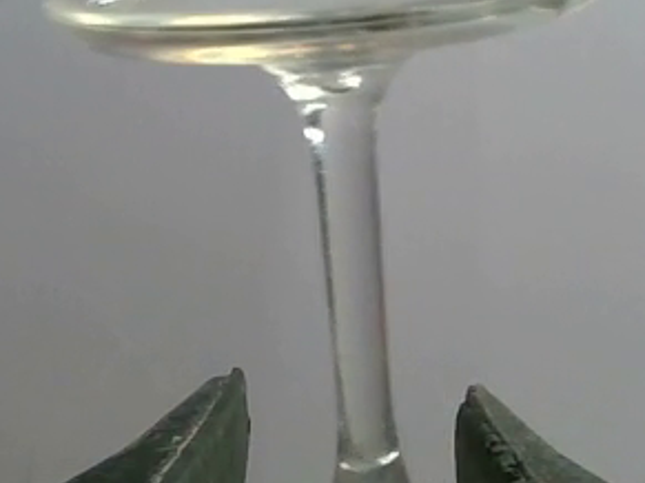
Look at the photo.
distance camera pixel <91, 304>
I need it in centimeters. 69.6 cm
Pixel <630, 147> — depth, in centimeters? 65.9 cm
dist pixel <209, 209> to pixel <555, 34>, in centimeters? 28.6 cm
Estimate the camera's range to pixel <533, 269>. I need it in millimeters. 685 mm
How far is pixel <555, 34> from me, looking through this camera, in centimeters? 63.2 cm
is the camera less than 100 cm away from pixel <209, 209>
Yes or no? Yes
